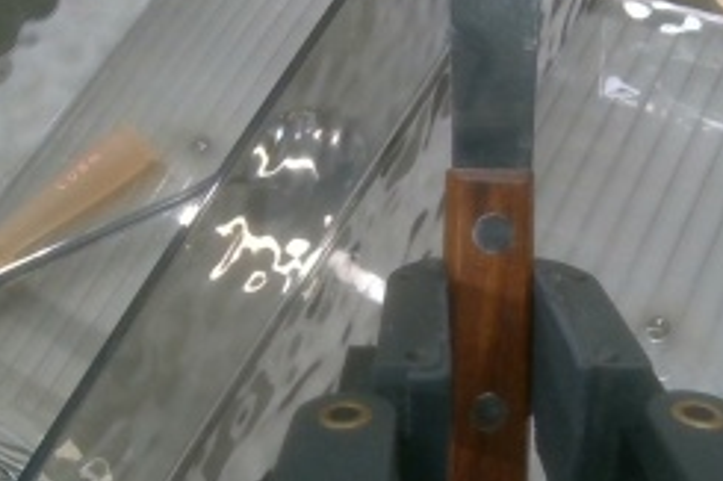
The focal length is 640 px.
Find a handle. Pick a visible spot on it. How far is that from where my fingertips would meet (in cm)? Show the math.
Where the fingertips would meet: at (481, 306), depth ≈ 11.2 cm
Handle: at (116, 163), depth ≈ 24.8 cm
Ahead = object depth - fingertip depth = 24.8 - 11.2 = 13.6 cm
Right of the fingertips ≈ -13.0 cm
Down from the fingertips ≈ -4.7 cm
Total distance = sqrt(ahead^2 + right^2 + down^2) = sqrt(13.6^2 + (-13.0)^2 + (-4.7)^2) = 19.4 cm
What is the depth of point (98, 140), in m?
0.271
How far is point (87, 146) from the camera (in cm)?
27.1
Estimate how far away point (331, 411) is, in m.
0.067
